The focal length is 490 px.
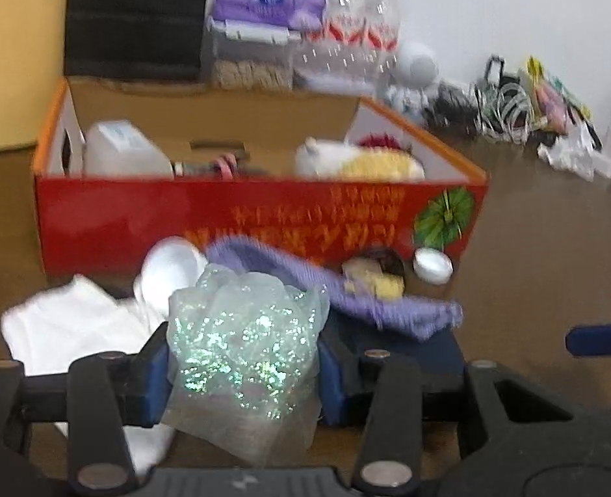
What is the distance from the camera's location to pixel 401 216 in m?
0.348

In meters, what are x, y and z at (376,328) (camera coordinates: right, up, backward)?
(0.036, -0.040, -0.243)

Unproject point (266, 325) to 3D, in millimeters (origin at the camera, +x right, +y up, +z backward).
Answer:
(-11, -22, -138)

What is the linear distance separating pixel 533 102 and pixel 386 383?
0.932 meters

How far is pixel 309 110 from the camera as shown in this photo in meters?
0.524

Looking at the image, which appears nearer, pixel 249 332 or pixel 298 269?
pixel 249 332

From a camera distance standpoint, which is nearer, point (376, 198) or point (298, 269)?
point (298, 269)

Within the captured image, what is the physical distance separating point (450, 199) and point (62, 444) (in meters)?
0.305

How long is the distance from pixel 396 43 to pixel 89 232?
24.51 inches

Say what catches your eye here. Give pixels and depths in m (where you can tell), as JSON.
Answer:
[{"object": "yellow thermos", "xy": [2, 26], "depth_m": 0.353}, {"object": "open red cardboard box", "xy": [249, 215], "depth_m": 0.299}, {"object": "white cloth", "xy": [68, 333], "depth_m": 0.221}, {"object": "crumpled clear glittery bag", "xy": [246, 345]}]

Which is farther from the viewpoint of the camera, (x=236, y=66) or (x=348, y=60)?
(x=348, y=60)

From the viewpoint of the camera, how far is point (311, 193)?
1.006ft

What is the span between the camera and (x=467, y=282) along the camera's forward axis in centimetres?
37.2

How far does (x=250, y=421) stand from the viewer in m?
0.130

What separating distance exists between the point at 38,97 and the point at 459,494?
496mm

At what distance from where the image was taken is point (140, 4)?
513 mm

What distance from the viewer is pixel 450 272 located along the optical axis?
0.367m

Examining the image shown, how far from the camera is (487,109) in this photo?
0.824 m
